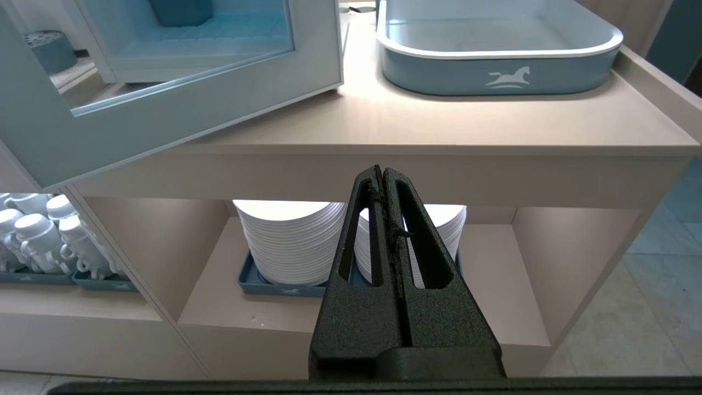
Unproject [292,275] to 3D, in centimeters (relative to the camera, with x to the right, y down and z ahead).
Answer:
(-13.5, 17.1, 79.5)

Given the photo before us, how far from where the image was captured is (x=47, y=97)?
0.331m

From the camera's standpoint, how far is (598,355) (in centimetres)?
111.7

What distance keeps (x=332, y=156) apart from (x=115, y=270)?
726mm

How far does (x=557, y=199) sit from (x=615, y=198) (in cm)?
7.5

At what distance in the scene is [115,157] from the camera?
0.387 metres

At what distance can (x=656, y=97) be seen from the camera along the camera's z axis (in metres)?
0.455

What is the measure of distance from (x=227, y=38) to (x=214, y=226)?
0.550 metres

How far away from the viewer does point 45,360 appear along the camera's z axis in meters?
1.037

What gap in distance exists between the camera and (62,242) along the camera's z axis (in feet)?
2.853

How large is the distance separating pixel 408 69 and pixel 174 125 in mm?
311

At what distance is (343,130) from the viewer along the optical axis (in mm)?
447

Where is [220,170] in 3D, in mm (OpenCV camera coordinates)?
(-174, -36, 469)

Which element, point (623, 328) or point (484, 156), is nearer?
point (484, 156)

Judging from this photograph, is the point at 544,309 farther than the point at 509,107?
Yes

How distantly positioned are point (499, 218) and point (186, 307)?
0.819 metres

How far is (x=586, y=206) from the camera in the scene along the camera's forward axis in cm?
47.2

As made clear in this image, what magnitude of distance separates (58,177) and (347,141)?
30.6 centimetres

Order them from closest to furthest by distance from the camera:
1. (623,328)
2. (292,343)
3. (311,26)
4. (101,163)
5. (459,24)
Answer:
(101,163)
(311,26)
(459,24)
(292,343)
(623,328)

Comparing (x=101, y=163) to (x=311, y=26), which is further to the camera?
(x=311, y=26)

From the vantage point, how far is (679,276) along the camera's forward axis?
1.293 meters

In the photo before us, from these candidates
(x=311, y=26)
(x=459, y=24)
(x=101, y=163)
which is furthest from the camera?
(x=459, y=24)

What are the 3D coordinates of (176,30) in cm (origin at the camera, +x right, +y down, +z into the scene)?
(-30.4, -28.9, 61.5)
